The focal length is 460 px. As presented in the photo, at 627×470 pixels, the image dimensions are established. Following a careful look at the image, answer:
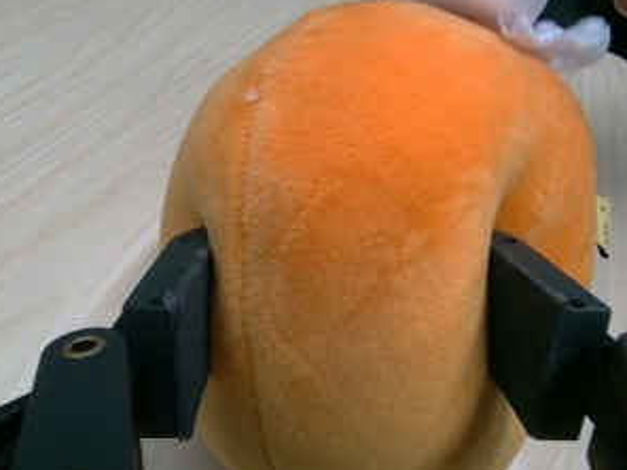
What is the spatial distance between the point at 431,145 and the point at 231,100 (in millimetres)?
38

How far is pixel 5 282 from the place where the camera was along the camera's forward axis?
16.3 cm

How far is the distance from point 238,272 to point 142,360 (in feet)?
0.069

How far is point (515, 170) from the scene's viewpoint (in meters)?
0.091

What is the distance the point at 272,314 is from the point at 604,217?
223 mm

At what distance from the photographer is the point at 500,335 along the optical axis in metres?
0.084

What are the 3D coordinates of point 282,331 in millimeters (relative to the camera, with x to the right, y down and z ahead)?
(-5, 16, 77)

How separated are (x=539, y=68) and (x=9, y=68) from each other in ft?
0.924

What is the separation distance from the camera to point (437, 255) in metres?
0.077

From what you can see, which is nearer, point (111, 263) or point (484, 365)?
point (484, 365)

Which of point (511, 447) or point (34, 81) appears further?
point (34, 81)

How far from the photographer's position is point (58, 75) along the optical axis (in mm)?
264

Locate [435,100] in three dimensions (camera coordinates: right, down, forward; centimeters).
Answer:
(2.2, -2.4, 8.2)

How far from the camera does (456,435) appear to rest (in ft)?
0.269

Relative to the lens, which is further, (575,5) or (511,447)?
(575,5)

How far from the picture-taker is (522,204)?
9.5 centimetres

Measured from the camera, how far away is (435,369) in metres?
0.077
